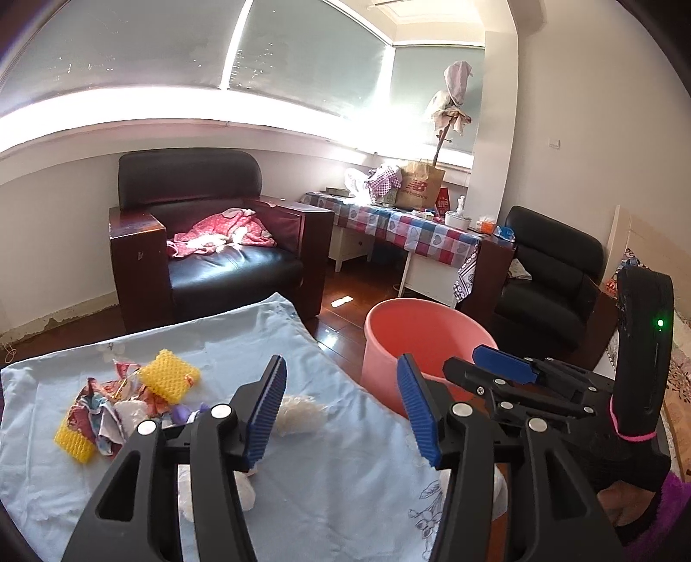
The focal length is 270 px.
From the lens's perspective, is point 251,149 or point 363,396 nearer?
point 363,396

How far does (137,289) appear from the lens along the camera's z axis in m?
0.605

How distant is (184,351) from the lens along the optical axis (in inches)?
12.61

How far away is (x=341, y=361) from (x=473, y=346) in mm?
717

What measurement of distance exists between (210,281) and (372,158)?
204.8 centimetres

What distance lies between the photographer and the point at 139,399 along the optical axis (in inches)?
7.76

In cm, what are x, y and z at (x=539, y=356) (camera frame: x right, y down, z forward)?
(107.0, 34.0, 113.7)

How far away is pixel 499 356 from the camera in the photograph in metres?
0.181

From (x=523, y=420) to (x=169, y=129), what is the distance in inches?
60.38

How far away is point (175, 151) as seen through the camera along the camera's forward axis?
989 mm

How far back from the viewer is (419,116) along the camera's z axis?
188.9 cm

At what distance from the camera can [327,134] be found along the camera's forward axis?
5.763 ft

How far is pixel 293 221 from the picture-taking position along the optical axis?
42.03 inches

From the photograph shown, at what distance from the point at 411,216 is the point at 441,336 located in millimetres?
1204

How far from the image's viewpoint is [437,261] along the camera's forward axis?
148.3cm

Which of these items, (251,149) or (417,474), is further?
(251,149)

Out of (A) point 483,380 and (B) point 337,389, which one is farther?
(B) point 337,389

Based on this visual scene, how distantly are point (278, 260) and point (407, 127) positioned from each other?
6.047 ft

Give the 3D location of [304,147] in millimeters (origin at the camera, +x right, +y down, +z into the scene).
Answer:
(-278, -1026, 1650)

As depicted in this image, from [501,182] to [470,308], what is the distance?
99.7 centimetres

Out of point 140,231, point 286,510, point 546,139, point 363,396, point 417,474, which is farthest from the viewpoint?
point 546,139

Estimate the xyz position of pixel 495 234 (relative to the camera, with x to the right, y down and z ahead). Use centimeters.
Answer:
(98.9, -38.7, 151.0)

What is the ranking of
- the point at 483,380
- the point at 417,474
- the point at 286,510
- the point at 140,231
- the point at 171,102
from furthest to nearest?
the point at 171,102
the point at 140,231
the point at 417,474
the point at 286,510
the point at 483,380
